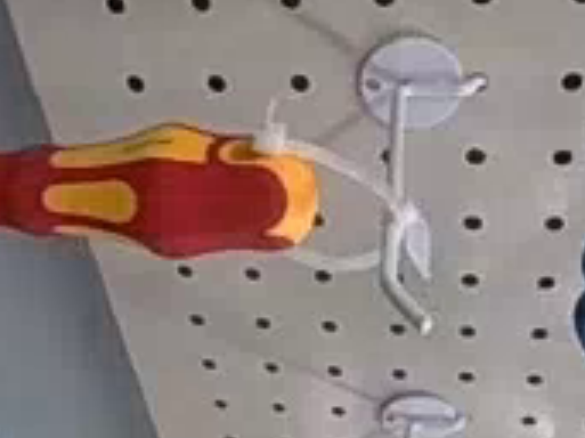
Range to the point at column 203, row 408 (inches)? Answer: 14.6 in.
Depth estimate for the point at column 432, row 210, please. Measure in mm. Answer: Close to 269 mm.
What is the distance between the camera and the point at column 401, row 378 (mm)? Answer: About 331 mm.
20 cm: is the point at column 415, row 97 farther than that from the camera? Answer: yes
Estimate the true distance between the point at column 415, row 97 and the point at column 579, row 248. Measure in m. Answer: It's about 0.088 m.
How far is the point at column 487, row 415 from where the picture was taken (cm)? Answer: 33.8 cm from the camera.
